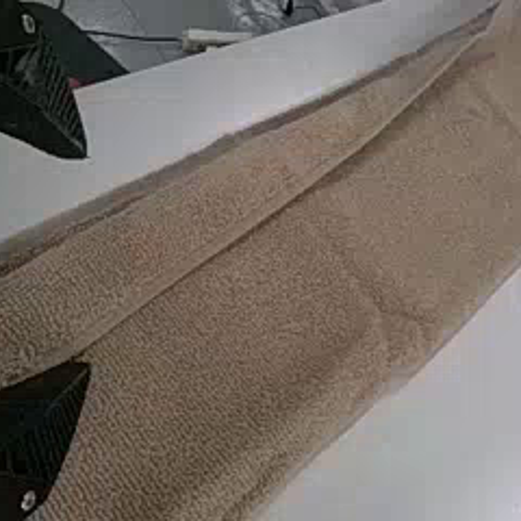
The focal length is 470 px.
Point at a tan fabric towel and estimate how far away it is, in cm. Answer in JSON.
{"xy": [259, 285], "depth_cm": 22.2}
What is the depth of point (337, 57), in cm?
31.2
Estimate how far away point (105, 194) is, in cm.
22.0
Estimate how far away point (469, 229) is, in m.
0.282
